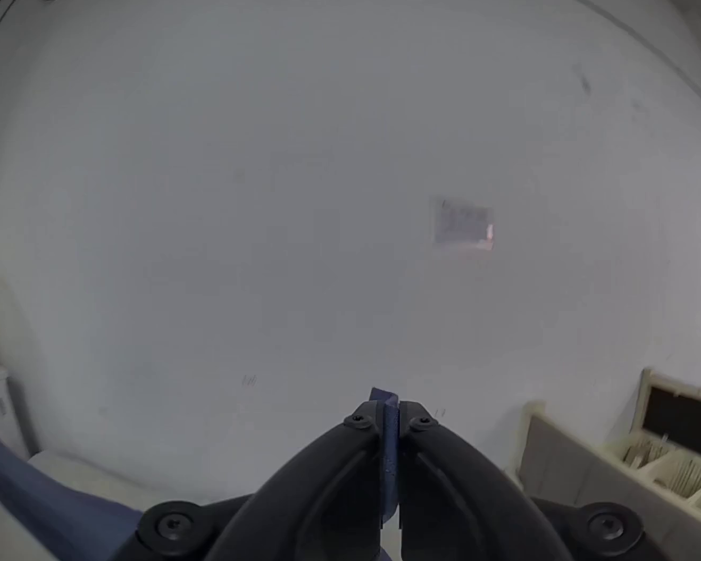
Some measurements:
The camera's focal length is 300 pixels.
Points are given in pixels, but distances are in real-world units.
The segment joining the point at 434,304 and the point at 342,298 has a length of 286 mm.
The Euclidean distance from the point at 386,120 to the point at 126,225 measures 932 mm.
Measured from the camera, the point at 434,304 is 908 mm away.
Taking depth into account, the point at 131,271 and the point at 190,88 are 653 mm apart.
